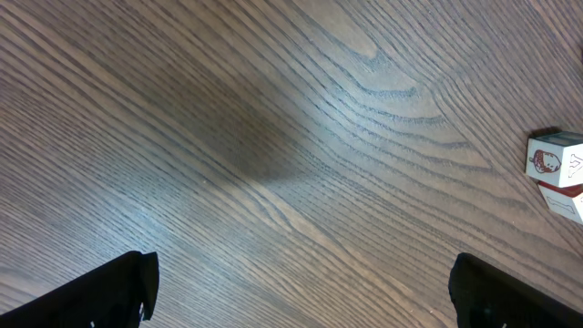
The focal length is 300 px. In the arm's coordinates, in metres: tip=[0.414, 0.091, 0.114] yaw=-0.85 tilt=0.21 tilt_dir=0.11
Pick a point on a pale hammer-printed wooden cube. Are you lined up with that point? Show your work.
Pale hammer-printed wooden cube: at (556, 149)
Where the gripper would land: (270, 163)
Error right in the picture ≈ 0.200 m
Error up in the picture ≈ 0.012 m
Picture right, in the arm's axes = (cos(yaw), sin(yaw)) = (cos(-0.85), sin(-0.85)) = (0.660, -0.751)
Picture up, in the arm's axes = (-sin(yaw), cos(yaw)) = (0.751, 0.660)
Move = error right · picture right + error up · picture up = 0.200 · (0.660, -0.751) + 0.012 · (0.751, 0.660) = (0.141, -0.142) m
Goal = tip + move = (0.414, 0.091) + (0.141, -0.142) = (0.555, -0.051) m
Distance to move = √(0.141² + (-0.142)²) = 0.200 m
Lined up (within 0.02 m)? 0.200 ≥ 0.02, so no
